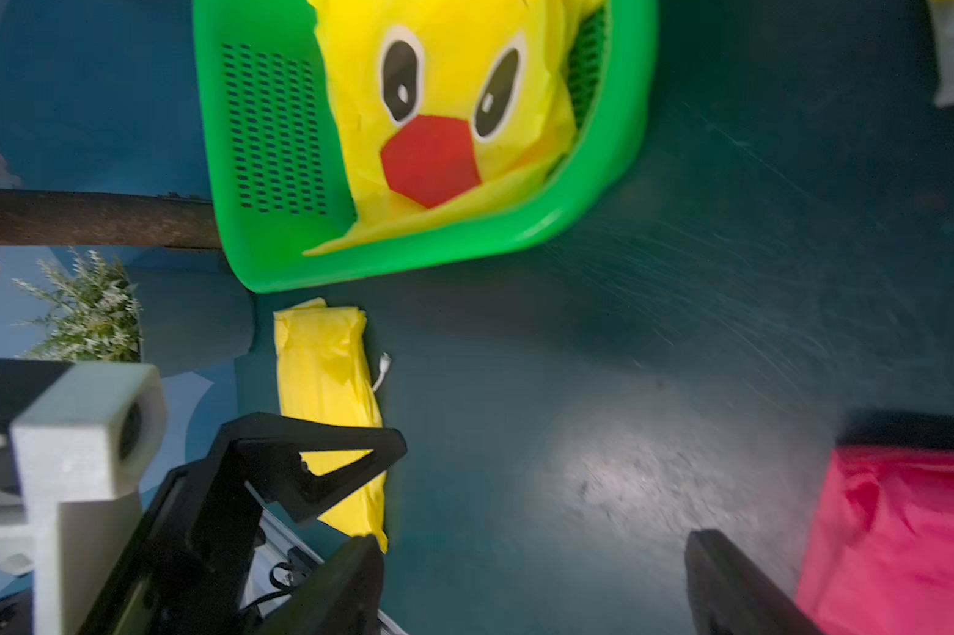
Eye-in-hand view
To get the tool pointing straight at the bright green perforated plastic basket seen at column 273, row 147, which way do I go and by how much in centimetres? Return JSON. Positive means right and down.
Answer: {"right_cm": -22.4, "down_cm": -6.7}
Looking down the gripper's axis, how far ahead of the tips is the yellow sheet seen at column 322, row 369 in centimetres? Return JSON.
Answer: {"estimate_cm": 31.3}
what depth is the bright green perforated plastic basket at
Answer in centimetres. Return JSON.
Answer: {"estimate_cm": 36.7}
How much do the fingers need to go left or right to get in line with the yellow sheet seen at column 322, row 369 in centimetres? Return JSON. Count right as positive.
Answer: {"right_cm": -21.3}
